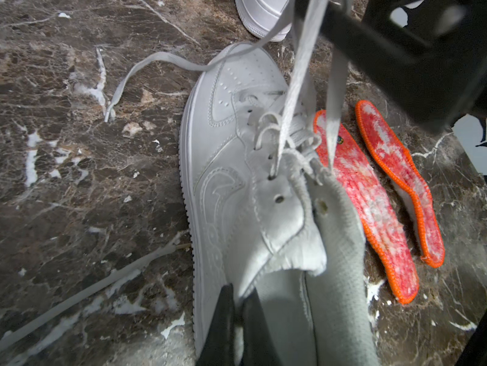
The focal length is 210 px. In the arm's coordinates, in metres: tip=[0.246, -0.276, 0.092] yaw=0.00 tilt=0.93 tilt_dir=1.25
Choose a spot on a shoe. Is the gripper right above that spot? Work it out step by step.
Shoe: at (260, 13)
Where the gripper would land: (194, 283)
Gap right in the picture ~ 0.053 m
Gap up in the picture ~ 0.286 m
Picture right, in the arm's axes = (cos(yaw), sin(yaw)) = (cos(0.00), sin(0.00)) = (1.000, 0.000)
Picture up, in the arm's axes = (-sin(yaw), cos(yaw)) = (0.000, 1.000)
Move = gap right * picture right + gap up * picture up = 0.053 * (1.000, 0.000) + 0.286 * (0.000, 1.000) = (0.053, 0.286) m
Goal = tip + move = (0.246, -0.276) + (0.053, 0.286) = (0.299, 0.010) m
Distance to move = sqrt(0.053**2 + 0.286**2) = 0.291 m
Lined up (within 0.02 m)? 0.291 >= 0.02, so no
